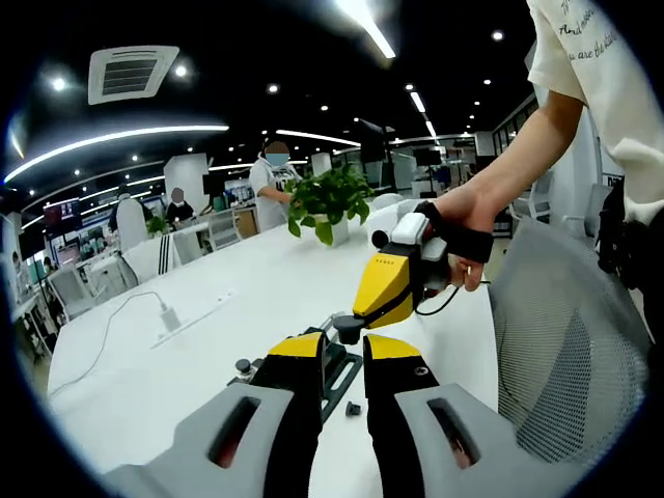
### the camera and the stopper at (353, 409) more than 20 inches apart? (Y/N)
N

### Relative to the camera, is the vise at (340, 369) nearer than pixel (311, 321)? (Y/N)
Y

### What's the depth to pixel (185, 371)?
about 9.9 inches

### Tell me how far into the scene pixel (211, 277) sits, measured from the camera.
about 27.1 inches

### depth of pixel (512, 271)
about 11.9 inches

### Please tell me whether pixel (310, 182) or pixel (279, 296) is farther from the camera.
pixel (310, 182)

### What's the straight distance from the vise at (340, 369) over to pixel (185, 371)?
about 10.4 inches

